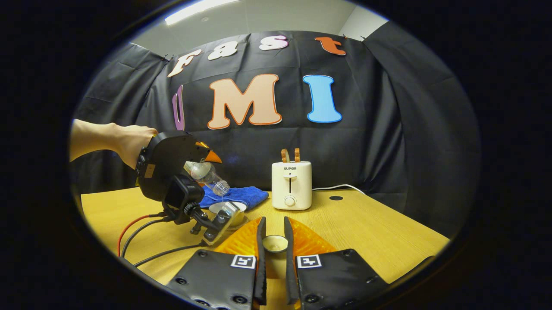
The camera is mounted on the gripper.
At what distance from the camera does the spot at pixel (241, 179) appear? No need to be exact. about 0.69 m
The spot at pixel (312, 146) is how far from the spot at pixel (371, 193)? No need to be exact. about 0.44 m
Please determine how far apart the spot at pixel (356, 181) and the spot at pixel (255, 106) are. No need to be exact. about 0.66 m
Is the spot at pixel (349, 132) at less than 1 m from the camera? yes
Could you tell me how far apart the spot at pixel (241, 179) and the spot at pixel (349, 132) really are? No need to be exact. about 0.61 m
